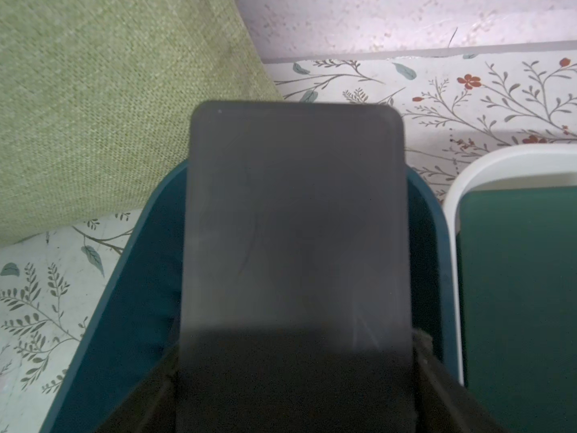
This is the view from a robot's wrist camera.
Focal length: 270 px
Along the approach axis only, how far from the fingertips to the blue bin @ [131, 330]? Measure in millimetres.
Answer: Approximately 41 millimetres.
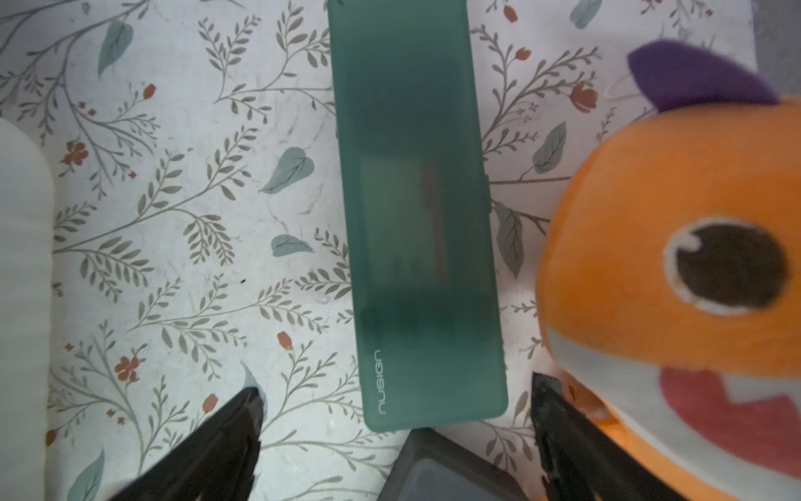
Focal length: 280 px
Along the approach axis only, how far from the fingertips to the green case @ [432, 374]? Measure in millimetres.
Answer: Approximately 31 millimetres.
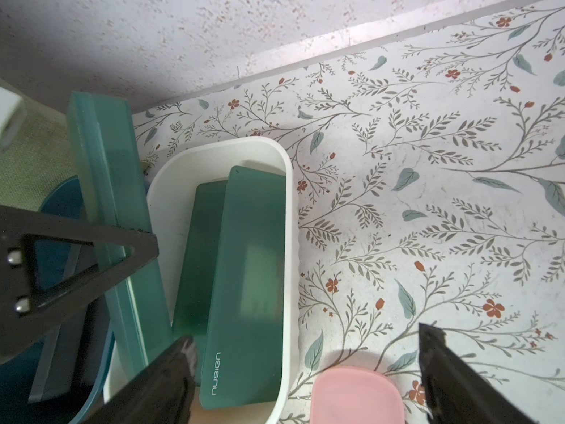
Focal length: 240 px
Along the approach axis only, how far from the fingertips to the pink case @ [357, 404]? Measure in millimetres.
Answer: Approximately 53 millimetres.
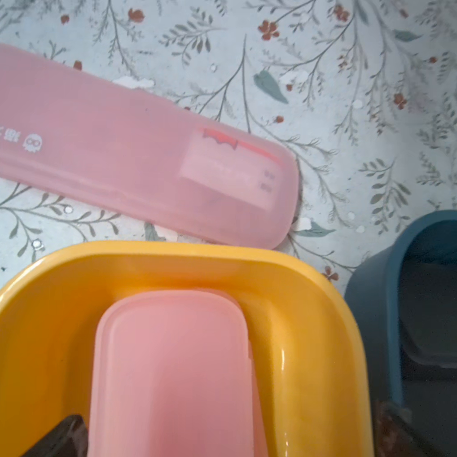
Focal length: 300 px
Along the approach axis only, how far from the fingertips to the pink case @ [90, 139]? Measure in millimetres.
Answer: Approximately 135 millimetres.
